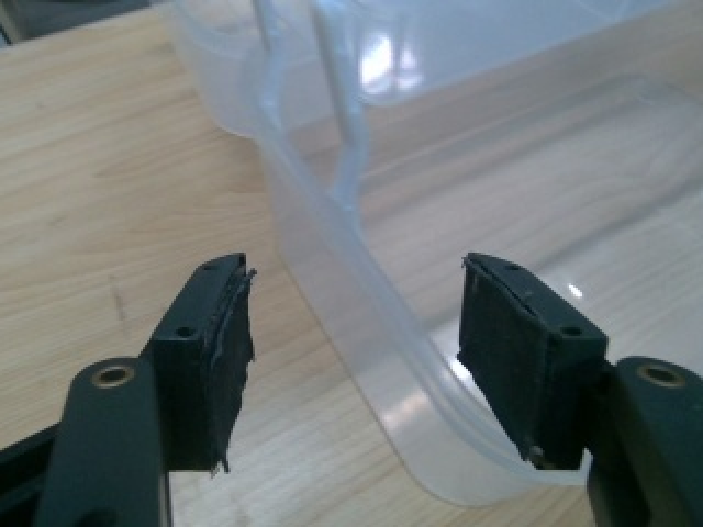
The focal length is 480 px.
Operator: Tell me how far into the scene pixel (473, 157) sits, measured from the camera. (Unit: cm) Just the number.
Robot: 30.9
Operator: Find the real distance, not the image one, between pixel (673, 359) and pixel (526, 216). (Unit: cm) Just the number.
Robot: 9.9
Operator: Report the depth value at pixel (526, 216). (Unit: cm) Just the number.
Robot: 28.2
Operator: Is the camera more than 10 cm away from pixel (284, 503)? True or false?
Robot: True
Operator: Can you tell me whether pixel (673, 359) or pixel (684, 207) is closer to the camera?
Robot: pixel (673, 359)
